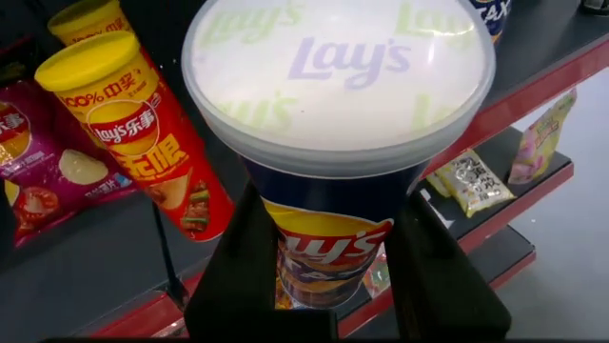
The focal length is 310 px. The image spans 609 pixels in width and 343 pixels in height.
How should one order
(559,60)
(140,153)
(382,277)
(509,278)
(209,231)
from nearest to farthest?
(140,153)
(209,231)
(559,60)
(382,277)
(509,278)

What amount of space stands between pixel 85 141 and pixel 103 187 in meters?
0.061

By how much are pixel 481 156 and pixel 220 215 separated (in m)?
0.764

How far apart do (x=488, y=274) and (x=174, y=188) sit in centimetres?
107.6

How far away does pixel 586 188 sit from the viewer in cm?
136.4

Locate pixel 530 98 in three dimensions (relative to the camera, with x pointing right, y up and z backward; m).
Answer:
(0.283, 0.097, -0.387)

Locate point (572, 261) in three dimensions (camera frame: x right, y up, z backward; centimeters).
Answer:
(101.5, -32.4, -117.3)

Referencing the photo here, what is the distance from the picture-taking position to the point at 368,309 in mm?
648

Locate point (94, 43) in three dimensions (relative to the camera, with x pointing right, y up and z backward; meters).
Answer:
(-0.155, 0.098, -0.227)

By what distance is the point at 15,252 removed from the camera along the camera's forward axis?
0.388m

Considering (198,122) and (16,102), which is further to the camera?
(198,122)

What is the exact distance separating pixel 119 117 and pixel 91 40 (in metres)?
0.070

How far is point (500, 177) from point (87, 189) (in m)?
0.866

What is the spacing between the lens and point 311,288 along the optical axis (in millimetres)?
114

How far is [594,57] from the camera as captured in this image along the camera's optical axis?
16.18 inches

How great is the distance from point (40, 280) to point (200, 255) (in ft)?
0.650

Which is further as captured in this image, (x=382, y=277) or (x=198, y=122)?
(x=382, y=277)

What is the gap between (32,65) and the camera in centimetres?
36.6

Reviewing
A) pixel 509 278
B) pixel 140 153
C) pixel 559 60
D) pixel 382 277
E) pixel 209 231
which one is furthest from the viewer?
pixel 509 278

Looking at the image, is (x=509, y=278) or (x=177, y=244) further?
(x=509, y=278)

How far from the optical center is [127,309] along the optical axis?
29.6 cm

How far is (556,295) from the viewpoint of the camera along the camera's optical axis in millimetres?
1100

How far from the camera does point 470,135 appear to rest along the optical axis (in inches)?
14.48
